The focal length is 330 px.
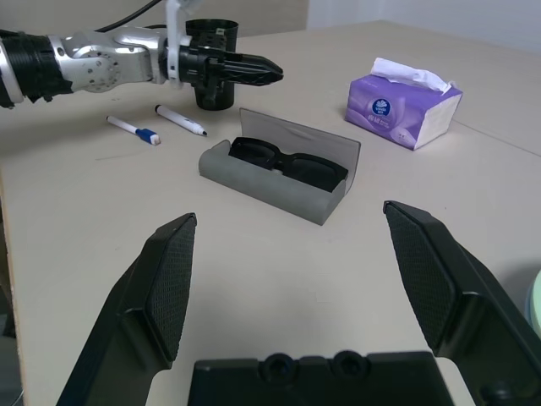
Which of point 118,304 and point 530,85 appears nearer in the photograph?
point 118,304

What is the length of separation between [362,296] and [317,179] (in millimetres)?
134

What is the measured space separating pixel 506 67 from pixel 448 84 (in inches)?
18.68

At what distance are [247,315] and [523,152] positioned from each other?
0.443 meters

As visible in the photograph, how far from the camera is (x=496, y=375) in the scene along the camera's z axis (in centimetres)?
7.1

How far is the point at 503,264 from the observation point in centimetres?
28.9

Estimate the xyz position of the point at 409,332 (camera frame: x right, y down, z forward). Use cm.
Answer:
(10.3, 9.4, 23.6)

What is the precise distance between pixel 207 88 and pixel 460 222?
0.314 meters

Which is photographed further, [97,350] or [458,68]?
[458,68]

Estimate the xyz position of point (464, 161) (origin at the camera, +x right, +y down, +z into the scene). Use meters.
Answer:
(0.255, -0.051, 0.423)

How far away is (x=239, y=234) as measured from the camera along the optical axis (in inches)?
12.29

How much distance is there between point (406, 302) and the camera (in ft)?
0.841

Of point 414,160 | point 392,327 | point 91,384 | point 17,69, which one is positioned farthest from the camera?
point 414,160

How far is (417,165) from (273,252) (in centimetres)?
23.7

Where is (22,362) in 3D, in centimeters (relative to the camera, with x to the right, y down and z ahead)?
(-15.8, 10.4, 21.4)

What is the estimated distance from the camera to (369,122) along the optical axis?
0.472 meters

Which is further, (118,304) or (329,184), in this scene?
(329,184)

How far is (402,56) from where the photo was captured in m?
0.800

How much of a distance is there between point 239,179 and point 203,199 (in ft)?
0.144

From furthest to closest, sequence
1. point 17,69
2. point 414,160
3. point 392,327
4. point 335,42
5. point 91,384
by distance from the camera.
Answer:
point 335,42
point 414,160
point 17,69
point 392,327
point 91,384

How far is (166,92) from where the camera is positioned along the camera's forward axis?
579 mm

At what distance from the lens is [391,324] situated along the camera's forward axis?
241mm

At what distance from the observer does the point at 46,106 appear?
52.2 cm
